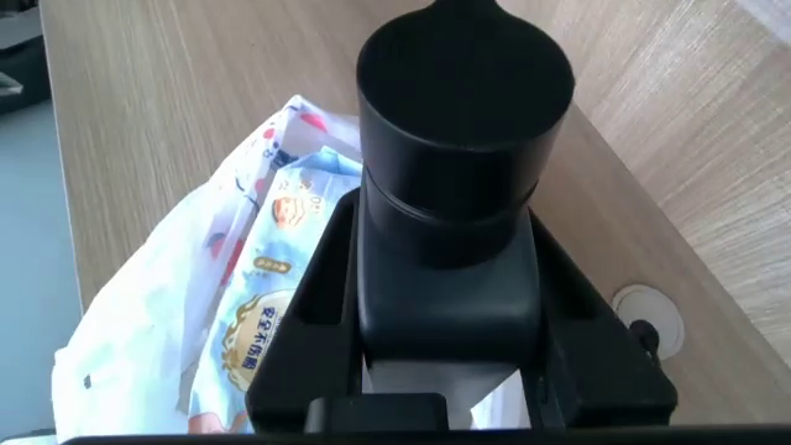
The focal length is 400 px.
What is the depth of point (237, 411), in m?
0.189
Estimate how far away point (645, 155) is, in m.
0.357
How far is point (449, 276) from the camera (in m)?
0.081
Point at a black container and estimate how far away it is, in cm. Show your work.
Pixel: (465, 78)
Edge pixels: (359, 90), (541, 167)
Apparent size = sqrt((541 - 359)^2 + (167 - 90)^2) = 198 px
True size: about 3.1 cm
Distance from the camera = focal length * true size / apparent size = 400 * 3.1 / 198 = 6.3 cm
